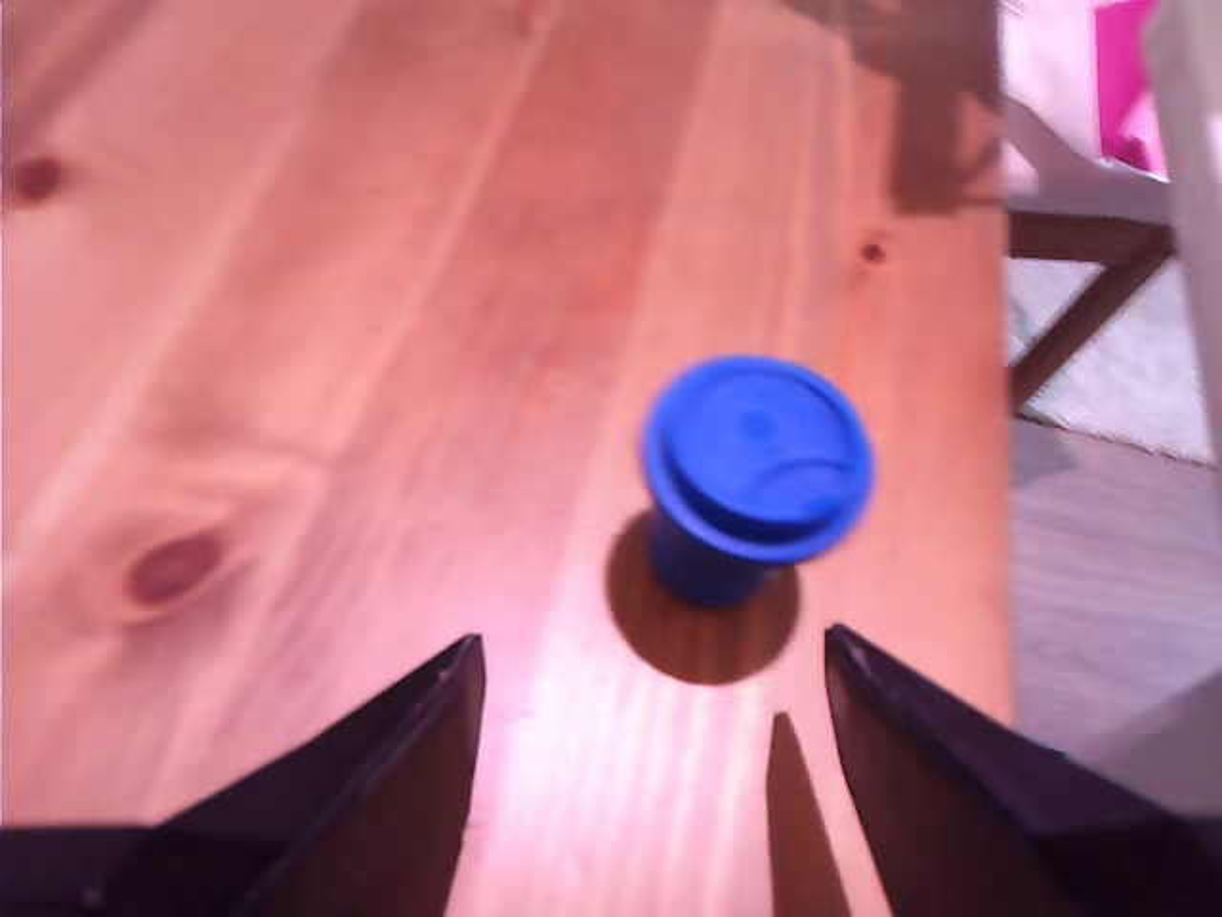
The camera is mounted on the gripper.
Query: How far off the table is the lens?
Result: 14.6 centimeters.
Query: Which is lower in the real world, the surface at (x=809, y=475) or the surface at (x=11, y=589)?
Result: The surface at (x=11, y=589).
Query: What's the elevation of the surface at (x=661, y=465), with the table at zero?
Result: 3.5 centimeters.
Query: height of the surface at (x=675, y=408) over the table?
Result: 3.8 centimeters.
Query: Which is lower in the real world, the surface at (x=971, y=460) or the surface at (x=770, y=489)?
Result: The surface at (x=971, y=460).
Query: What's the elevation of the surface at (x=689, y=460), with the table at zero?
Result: 3.9 centimeters.
